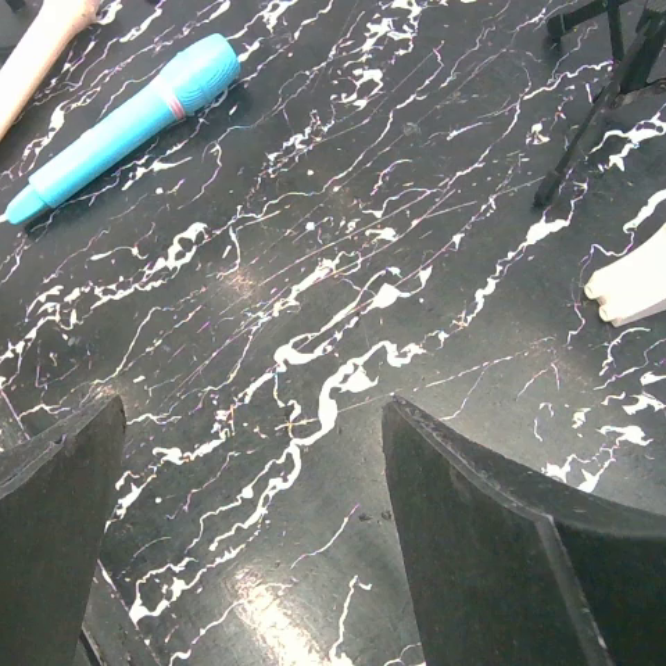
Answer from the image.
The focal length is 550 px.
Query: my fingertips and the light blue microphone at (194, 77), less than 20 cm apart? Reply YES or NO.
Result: NO
